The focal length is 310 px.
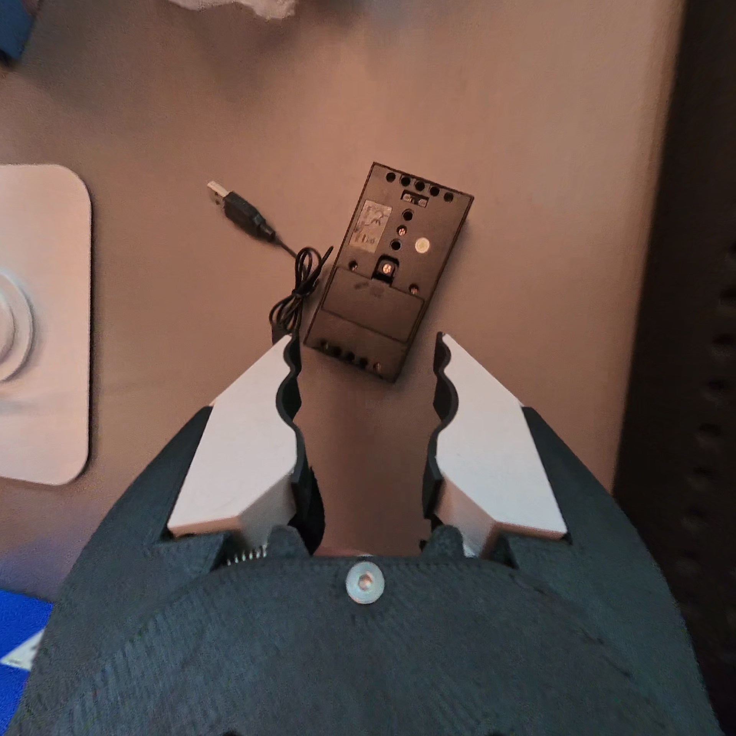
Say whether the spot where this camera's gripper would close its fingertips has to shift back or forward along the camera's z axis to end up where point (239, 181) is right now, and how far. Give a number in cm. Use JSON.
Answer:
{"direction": "forward", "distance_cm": 4.6}

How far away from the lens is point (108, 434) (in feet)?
0.730

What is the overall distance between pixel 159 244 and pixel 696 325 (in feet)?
1.025

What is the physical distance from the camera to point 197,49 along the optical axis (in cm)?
19.7

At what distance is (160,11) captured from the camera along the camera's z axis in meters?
0.199

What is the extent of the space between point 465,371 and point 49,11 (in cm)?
36.4

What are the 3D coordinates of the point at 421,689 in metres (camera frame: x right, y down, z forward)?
(0.007, 0.041, 0.039)

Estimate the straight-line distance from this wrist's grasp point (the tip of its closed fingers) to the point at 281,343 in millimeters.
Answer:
46

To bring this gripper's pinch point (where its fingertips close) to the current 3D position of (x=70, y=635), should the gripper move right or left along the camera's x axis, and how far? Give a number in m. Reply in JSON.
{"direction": "left", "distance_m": 0.045}

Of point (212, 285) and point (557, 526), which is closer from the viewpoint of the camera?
point (557, 526)

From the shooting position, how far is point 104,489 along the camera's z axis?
8.87 inches

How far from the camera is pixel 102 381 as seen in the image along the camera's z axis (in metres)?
0.221

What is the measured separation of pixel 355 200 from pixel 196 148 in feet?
0.368

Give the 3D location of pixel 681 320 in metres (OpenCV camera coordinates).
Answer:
(0.155, -0.023, 0.153)

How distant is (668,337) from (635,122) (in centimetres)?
11.5

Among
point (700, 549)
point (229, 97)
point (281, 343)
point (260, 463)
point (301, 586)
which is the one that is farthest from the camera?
point (229, 97)

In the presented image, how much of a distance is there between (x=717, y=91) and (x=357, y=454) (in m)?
0.257

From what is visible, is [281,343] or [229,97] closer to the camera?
[281,343]

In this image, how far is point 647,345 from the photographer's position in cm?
16.3

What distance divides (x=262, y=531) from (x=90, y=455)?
0.795 feet

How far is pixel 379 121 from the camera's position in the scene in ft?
0.602

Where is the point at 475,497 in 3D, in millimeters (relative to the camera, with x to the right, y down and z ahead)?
(23, 27, 66)

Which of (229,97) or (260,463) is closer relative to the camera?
(260,463)

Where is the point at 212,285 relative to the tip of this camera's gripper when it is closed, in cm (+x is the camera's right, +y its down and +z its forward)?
(-10.4, -4.0, 5.3)

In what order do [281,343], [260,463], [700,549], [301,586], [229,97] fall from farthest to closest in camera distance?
[229,97] > [700,549] > [281,343] > [260,463] > [301,586]

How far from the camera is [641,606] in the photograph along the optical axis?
5.0cm

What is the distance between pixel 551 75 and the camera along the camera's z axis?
6.63 inches
